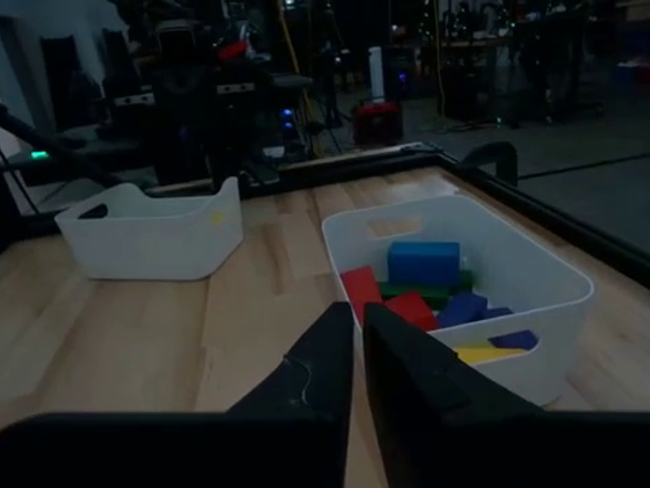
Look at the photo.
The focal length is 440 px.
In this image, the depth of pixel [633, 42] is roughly 4758 millimetres.
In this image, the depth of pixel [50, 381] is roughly 362 millimetres.
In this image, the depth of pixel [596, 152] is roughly 3295 millimetres.
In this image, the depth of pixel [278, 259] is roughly 522 millimetres.
